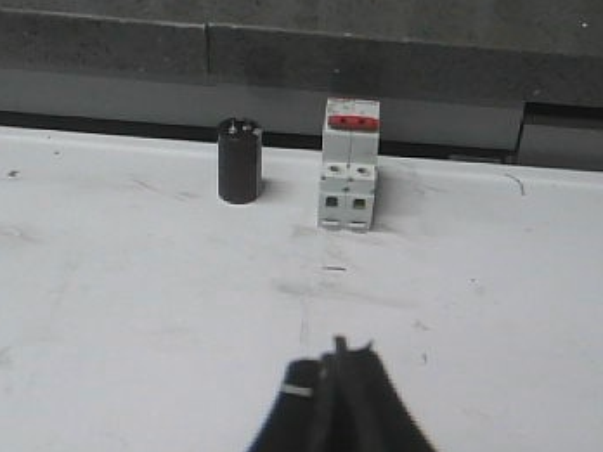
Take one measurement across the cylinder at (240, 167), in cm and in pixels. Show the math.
Real span: about 5.8 cm
Endpoints: (240, 118), (240, 203)
Apparent span = 203 - 118 = 85 px
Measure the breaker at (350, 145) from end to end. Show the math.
Real span: about 8.3 cm
Endpoints: (345, 227), (353, 99)
Apparent span = sqrt((353 - 345)^2 + (227 - 99)^2) = 128 px
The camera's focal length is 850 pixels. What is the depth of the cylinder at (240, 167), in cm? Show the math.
Depth = focal length * real span / apparent span = 850 * 5.8 / 85 = 58.0 cm
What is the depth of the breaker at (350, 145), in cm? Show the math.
Depth = focal length * real span / apparent span = 850 * 8.3 / 128 = 55.1 cm
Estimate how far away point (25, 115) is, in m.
0.640
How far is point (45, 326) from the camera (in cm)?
47.3
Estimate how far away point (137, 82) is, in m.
0.616
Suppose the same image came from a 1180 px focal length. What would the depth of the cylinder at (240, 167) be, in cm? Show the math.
Depth = focal length * real span / apparent span = 1180 * 5.8 / 85 = 80.5 cm
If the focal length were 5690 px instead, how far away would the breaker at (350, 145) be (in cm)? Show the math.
Depth = focal length * real span / apparent span = 5690 * 8.3 / 128 = 369.0 cm
